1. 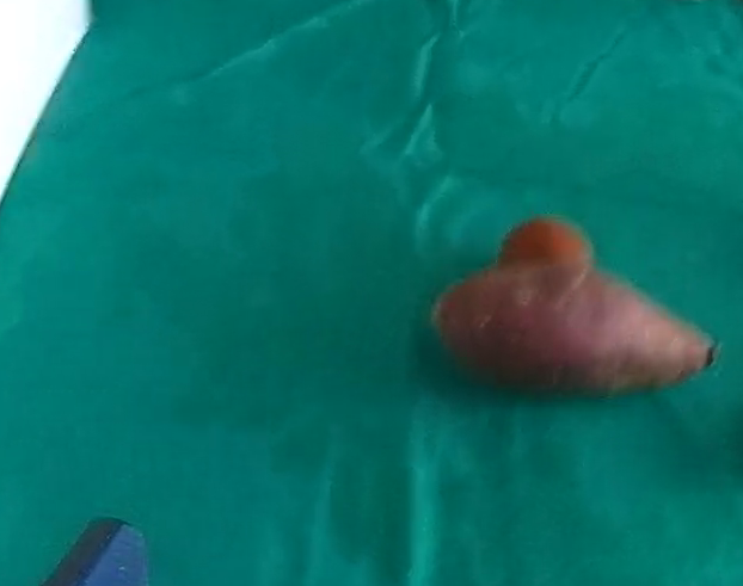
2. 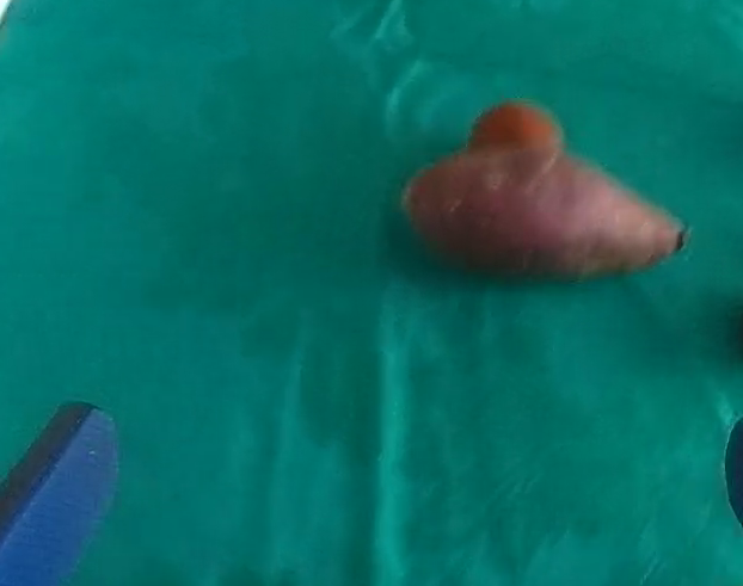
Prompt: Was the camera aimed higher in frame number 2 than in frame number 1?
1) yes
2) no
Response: 2

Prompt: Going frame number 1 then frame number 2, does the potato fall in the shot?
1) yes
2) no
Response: 2

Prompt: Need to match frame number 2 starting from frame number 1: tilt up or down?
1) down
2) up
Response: 1

